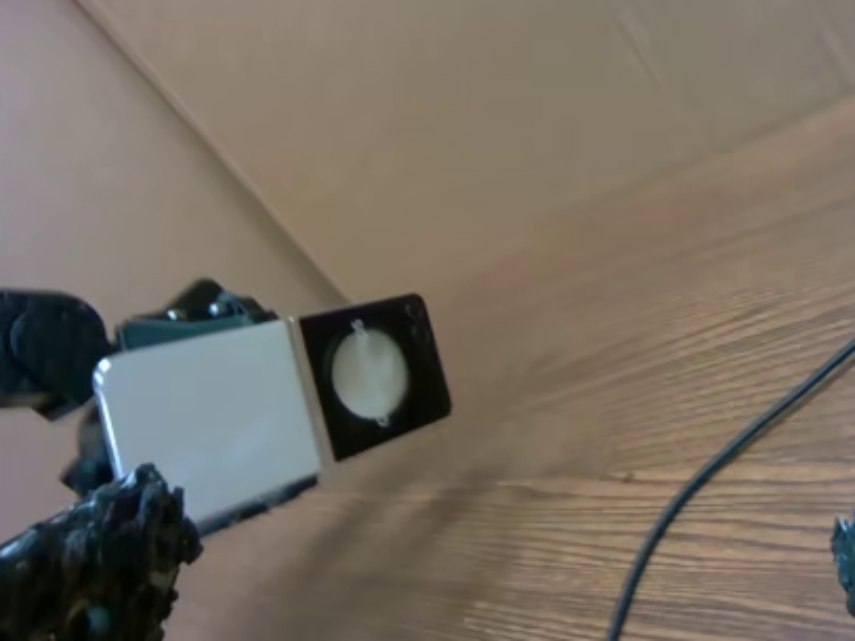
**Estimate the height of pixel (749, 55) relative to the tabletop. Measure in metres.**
Pixel (749, 55) is 0.068 metres above the tabletop.

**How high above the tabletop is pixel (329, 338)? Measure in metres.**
Measured up from the tabletop, pixel (329, 338) is at 0.168 metres.

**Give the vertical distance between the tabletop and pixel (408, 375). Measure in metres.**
Measured up from the tabletop, pixel (408, 375) is at 0.124 metres.

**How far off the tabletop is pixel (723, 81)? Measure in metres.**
Relative to the tabletop, the height of pixel (723, 81) is 0.058 metres.

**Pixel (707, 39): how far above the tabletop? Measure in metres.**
Measured up from the tabletop, pixel (707, 39) is at 0.097 metres.

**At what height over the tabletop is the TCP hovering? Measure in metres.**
The tool tip's height over the tabletop is 0.189 metres.

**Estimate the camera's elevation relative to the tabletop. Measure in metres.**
The lens's height over the tabletop is 0.245 metres.

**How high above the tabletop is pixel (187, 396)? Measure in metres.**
Relative to the tabletop, the height of pixel (187, 396) is 0.198 metres.

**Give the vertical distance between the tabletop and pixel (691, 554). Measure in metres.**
Measured up from the tabletop, pixel (691, 554) is at 0.000 metres.

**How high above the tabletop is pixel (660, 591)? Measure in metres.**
Relative to the tabletop, the height of pixel (660, 591) is 0.000 metres.

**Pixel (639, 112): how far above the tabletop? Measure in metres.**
Pixel (639, 112) is 0.067 metres above the tabletop.

